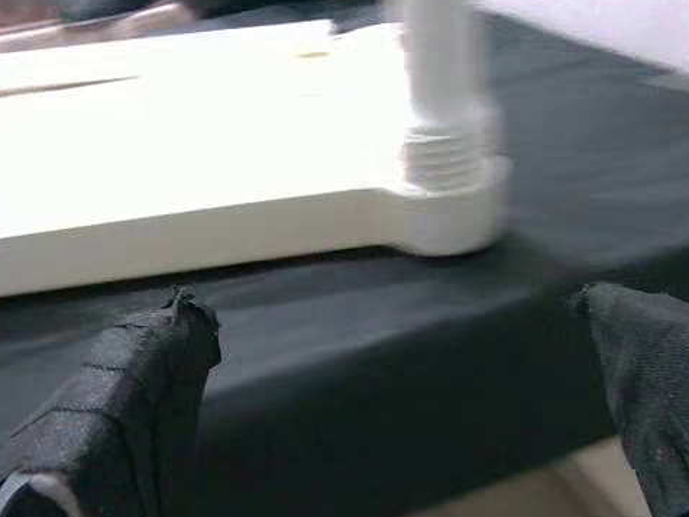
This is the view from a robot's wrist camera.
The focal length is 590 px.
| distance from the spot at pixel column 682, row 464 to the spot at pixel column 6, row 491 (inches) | 3 |
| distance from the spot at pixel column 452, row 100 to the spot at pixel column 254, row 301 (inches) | 5 |
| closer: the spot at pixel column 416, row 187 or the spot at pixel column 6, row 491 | spot at pixel column 6, row 491 |
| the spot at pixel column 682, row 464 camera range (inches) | 3 |
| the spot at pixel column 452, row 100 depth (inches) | 10 |
